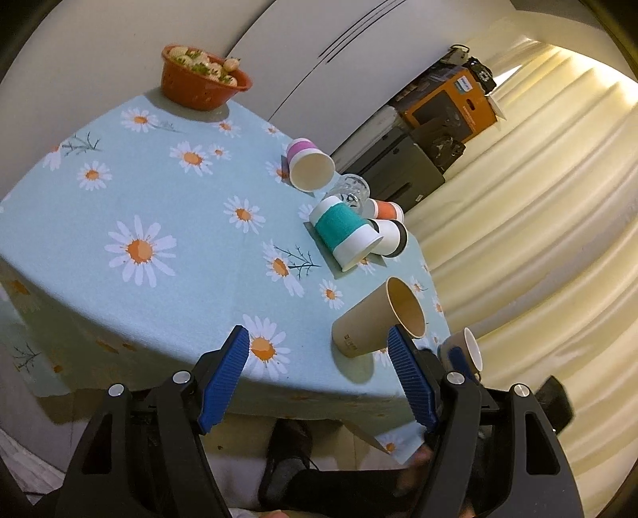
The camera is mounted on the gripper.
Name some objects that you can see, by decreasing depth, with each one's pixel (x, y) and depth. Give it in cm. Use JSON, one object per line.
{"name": "orange and black box", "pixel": [451, 94], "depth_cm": 101.2}
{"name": "black shoe", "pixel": [290, 439], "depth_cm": 50.3}
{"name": "orange and white cup", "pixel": [373, 208], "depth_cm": 46.4}
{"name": "clear glass cup", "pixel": [352, 189], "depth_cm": 38.9}
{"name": "purple and white cup", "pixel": [310, 169], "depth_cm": 37.3}
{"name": "garlic bulb", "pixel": [231, 64], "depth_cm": 32.3}
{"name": "teal and white cup", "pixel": [349, 238], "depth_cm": 31.5}
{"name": "orange plastic bowl", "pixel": [185, 87], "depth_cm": 25.7}
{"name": "beige paper cup", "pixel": [364, 329], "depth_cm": 23.6}

